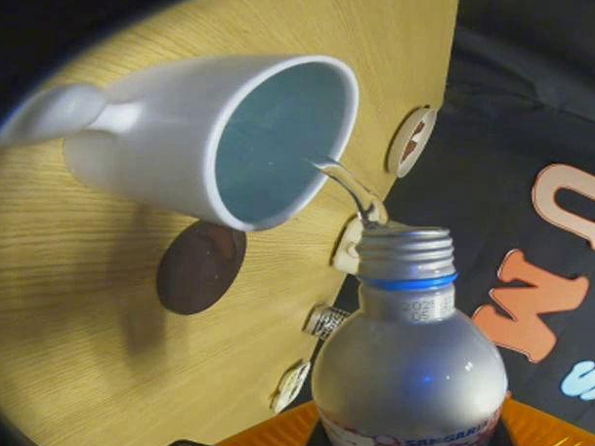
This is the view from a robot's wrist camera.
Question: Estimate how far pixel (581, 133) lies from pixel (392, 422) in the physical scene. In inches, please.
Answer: approximately 40.6 inches

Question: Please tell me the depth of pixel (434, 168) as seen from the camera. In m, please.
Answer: approximately 0.807 meters

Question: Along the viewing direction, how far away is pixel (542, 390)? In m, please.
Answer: approximately 0.560 meters

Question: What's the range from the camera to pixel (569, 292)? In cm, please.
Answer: approximately 58.6 centimeters

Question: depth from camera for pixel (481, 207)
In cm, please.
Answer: approximately 74.0 centimeters

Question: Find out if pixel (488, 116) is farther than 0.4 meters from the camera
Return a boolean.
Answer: true

